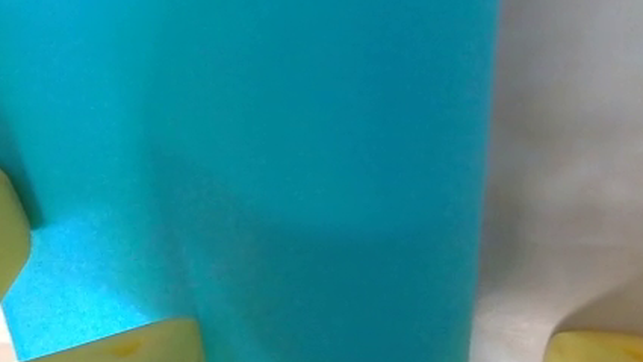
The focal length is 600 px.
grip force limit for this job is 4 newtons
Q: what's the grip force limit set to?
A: 4 newtons
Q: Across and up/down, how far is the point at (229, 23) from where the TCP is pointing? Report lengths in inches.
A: 0.8 to the left, 2.0 up
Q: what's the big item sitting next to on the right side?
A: the big blue item is next to a pale greyish-beige surface on the right.
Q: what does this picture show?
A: a blurry close-up of a smooth blue thing over a pale surface, with yellowish gripper-like pieces at the edges.
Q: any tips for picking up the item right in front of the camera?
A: go in slowly and grip it gently, since it's hard to tell what it's made of this close up.
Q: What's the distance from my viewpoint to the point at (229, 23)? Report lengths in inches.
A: 2.8
